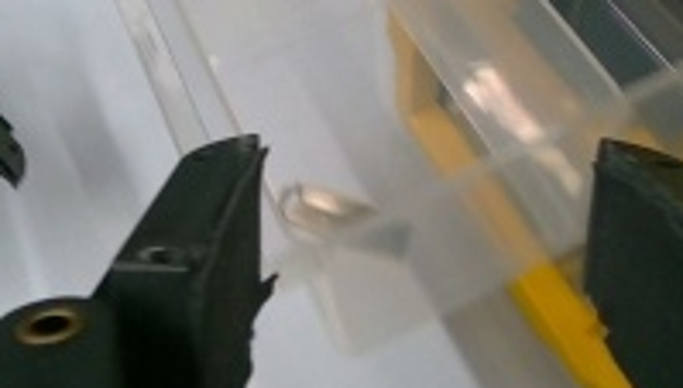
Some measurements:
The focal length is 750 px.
Where along the depth axis is the surface at (389, 80), counting from the camera?
Answer:
I'd estimate 38.7 cm.
Quick check: how far is the surface at (60, 173) from the surface at (509, 321)?
Answer:
About 22.4 cm, straight-line.
Please tell me the depth of the surface at (145, 317) as seen from the camera.
Answer:
The depth is 7.1 cm.
